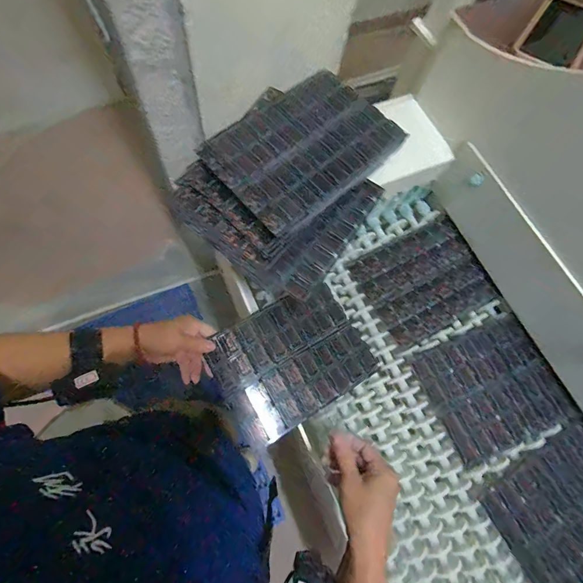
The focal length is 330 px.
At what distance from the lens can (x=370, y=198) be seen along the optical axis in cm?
51.6

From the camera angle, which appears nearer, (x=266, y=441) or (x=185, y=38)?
(x=266, y=441)

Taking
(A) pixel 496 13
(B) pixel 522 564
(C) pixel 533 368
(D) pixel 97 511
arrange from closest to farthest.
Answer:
(D) pixel 97 511
(B) pixel 522 564
(C) pixel 533 368
(A) pixel 496 13

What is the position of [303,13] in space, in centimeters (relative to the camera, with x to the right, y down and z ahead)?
(2.2, -54.5, 64.7)

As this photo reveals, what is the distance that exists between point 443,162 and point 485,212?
124mm

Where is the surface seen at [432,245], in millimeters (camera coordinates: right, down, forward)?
(255, -85, 626)

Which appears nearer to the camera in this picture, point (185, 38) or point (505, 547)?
point (505, 547)

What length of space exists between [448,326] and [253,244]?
14.31 inches

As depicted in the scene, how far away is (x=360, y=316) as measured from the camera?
581 millimetres

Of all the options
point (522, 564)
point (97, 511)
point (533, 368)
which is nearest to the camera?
point (97, 511)

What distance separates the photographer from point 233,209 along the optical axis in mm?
454

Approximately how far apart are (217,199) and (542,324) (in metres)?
0.552

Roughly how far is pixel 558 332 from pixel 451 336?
0.154 metres

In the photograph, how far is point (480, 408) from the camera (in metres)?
0.541

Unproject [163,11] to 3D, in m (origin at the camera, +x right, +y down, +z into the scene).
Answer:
(-0.215, -0.466, 0.535)

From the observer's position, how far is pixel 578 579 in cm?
48.2

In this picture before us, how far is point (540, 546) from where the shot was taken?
48.7 cm

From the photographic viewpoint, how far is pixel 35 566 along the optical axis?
340 mm

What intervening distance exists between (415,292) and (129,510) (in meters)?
0.526

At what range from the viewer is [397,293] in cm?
58.7

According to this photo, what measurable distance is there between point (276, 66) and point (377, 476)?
2.554 ft

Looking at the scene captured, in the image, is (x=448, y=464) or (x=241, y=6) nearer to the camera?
(x=448, y=464)

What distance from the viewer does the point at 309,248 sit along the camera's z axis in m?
0.476
